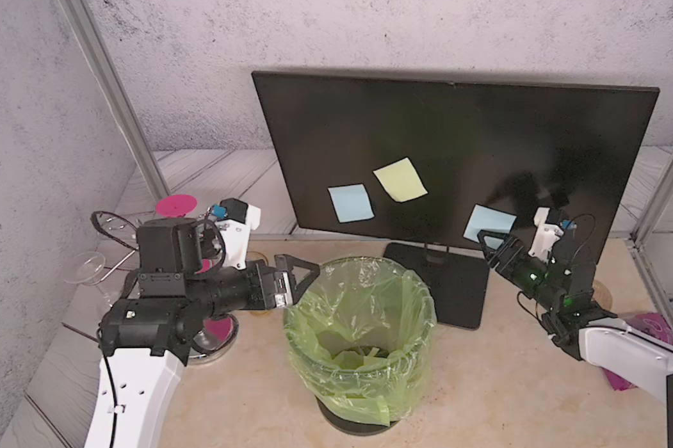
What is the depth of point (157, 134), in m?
1.046
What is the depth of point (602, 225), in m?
0.830
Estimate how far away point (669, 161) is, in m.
1.095
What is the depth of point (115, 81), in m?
0.934
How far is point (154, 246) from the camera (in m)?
0.516
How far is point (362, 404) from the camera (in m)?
0.708
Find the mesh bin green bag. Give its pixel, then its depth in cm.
(359, 328), 89.2 cm
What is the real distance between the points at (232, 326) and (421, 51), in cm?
67.7
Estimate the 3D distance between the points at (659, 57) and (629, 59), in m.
0.056
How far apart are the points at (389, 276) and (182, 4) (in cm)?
60.3
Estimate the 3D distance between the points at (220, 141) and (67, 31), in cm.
31.9
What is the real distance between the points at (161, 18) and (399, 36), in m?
0.432
